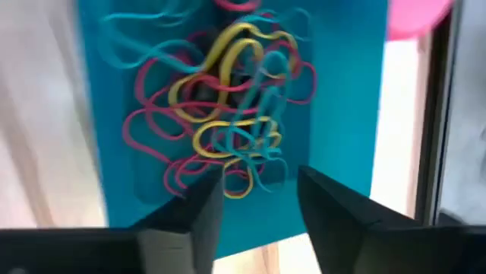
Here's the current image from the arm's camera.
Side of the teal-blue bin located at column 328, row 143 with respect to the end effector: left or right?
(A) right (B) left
A
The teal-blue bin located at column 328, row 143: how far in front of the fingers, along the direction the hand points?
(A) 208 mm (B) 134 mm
B
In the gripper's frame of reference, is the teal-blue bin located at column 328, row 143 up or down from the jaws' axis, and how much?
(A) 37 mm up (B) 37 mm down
B
